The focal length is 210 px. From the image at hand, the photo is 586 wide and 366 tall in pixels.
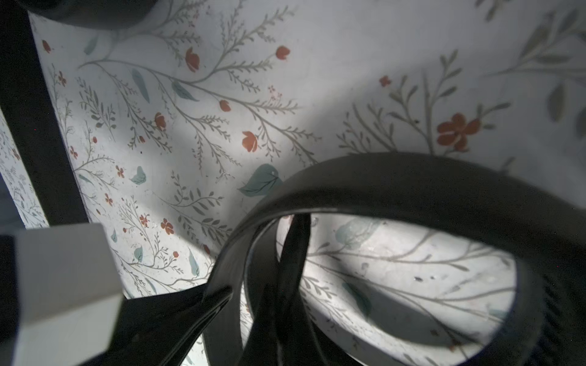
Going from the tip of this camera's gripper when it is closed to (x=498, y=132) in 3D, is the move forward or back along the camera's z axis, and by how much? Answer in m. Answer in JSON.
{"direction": "back", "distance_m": 0.020}

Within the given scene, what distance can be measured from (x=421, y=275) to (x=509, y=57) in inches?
3.56

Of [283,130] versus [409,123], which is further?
[283,130]

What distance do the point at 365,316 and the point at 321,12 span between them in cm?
15.4

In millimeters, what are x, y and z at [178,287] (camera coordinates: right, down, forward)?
(-114, 108, 221)

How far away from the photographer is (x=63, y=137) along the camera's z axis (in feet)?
0.749

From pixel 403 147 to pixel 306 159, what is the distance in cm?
4.6

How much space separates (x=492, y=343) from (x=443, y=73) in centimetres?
12.0

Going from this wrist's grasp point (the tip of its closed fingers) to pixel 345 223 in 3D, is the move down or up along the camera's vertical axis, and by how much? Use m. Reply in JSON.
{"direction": "up", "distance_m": 0.028}

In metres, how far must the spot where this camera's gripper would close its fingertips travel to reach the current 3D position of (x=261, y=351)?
0.037

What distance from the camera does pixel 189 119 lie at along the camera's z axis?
0.453 ft

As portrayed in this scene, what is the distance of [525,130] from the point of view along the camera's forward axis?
0.072 metres

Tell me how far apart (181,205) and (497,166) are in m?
0.195

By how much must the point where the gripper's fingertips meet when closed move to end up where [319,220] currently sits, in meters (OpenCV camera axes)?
(0.020, -0.029, 0.024)

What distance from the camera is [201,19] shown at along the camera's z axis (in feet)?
0.366

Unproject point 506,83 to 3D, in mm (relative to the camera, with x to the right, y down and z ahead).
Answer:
(76, -31, 70)

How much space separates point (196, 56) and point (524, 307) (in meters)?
0.197

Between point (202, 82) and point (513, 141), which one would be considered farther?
point (202, 82)

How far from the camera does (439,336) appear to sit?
110 mm

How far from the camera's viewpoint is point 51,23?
171mm

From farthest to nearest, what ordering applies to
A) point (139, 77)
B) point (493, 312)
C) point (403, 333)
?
point (139, 77)
point (403, 333)
point (493, 312)

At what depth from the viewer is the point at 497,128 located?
0.075 m

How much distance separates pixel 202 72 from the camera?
12.2 centimetres

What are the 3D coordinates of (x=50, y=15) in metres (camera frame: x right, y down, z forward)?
(-0.128, -0.084, 0.112)

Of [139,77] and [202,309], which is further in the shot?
[139,77]

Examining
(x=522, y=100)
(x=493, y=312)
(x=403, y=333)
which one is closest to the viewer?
(x=522, y=100)

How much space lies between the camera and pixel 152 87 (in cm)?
14.4
